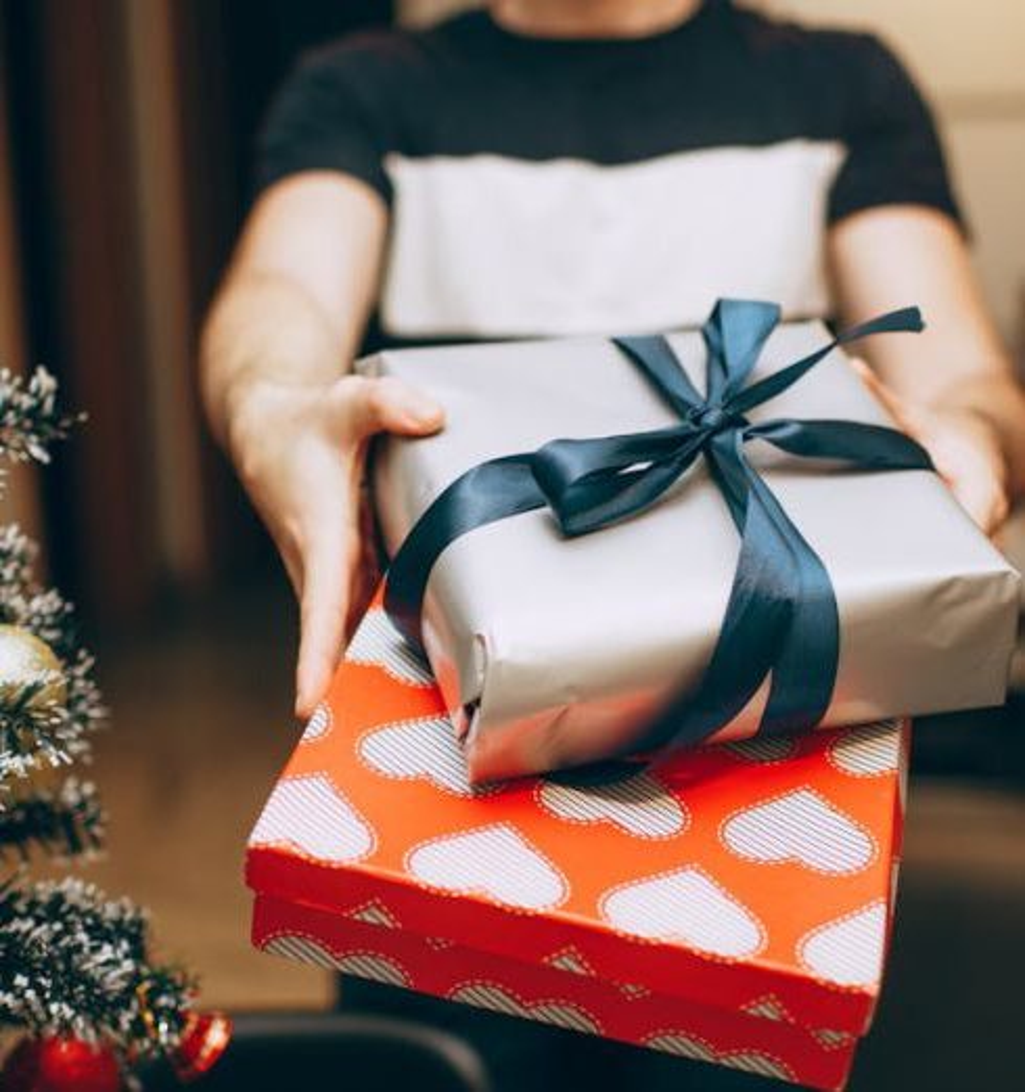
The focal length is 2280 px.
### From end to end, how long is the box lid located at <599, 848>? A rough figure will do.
About 31cm

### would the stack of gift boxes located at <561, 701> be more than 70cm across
No

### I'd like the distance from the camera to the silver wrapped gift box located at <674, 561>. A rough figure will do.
About 115cm

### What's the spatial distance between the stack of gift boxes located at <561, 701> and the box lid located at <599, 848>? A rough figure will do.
About 8cm

